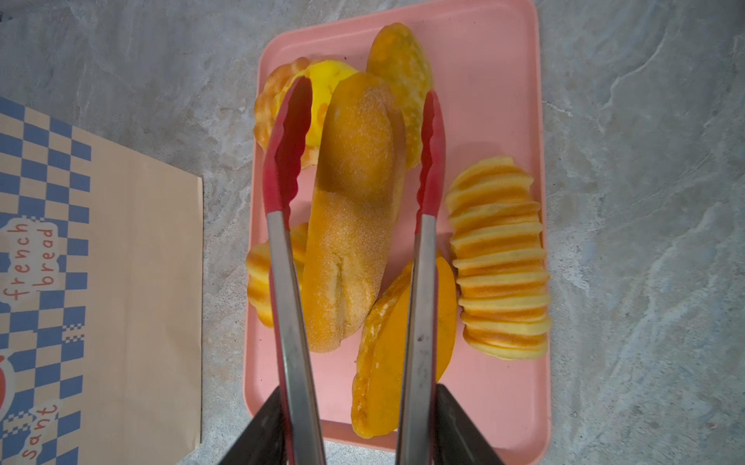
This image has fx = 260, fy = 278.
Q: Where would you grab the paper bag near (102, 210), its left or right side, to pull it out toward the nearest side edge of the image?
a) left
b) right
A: a
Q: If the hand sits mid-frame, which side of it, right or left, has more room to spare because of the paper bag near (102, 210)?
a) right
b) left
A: a
